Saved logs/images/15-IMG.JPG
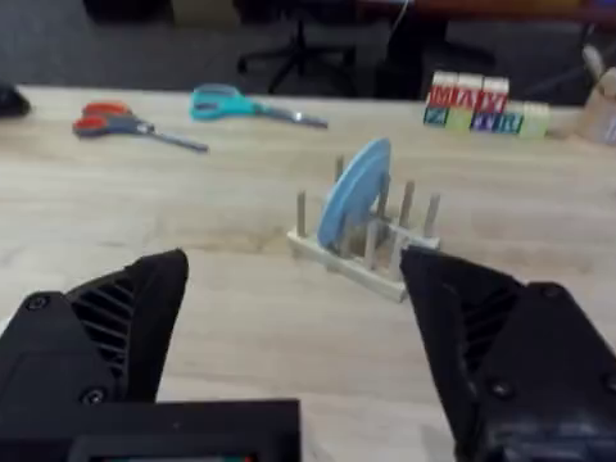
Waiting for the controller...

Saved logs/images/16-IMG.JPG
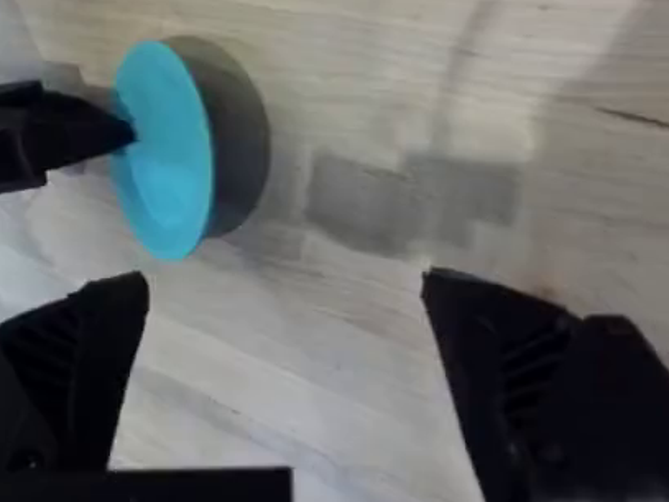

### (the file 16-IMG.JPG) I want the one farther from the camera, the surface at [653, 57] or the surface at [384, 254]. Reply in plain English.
When the surface at [653, 57] and the surface at [384, 254] are compared by camera distance, the farther is the surface at [384, 254].

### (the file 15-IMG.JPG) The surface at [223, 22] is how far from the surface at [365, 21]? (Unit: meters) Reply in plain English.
The estimated distance from the surface at [223, 22] to the surface at [365, 21] is 0.94 m.

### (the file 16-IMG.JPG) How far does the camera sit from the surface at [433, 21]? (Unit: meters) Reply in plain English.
By my estimate, the surface at [433, 21] is 0.26 m from the camera.

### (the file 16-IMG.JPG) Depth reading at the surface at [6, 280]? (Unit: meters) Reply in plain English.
The distance between the lens and the surface at [6, 280] is 0.44 m.

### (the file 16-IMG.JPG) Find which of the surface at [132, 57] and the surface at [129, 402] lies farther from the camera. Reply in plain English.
As for the surface at [132, 57] and the surface at [129, 402], the farther away is the surface at [129, 402].

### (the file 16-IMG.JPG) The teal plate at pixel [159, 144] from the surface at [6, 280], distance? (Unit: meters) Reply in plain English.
The actual distance between the teal plate at pixel [159, 144] and the surface at [6, 280] is close to 0.21 m.

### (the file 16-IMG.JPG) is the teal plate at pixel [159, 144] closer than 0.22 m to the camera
No.

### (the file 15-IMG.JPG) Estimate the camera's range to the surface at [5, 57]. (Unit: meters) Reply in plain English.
The picture puts the surface at [5, 57] at a depth of 2.84 m.

